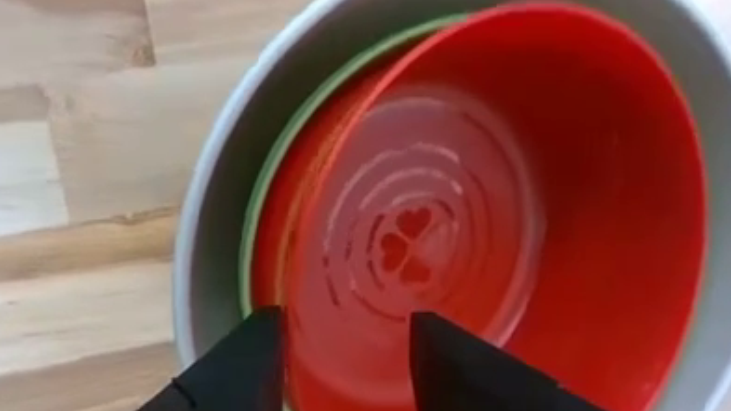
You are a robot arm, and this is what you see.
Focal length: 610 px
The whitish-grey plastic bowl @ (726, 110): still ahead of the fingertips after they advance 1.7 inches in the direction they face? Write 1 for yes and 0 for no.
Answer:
1
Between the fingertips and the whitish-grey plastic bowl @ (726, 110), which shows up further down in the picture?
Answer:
In the picture, the fingertips appear further down.
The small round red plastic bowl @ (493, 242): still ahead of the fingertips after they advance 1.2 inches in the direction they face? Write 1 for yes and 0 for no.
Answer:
1
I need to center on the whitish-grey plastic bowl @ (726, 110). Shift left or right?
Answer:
Confirmed: right.
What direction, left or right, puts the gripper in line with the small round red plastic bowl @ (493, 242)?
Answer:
Easy: right.
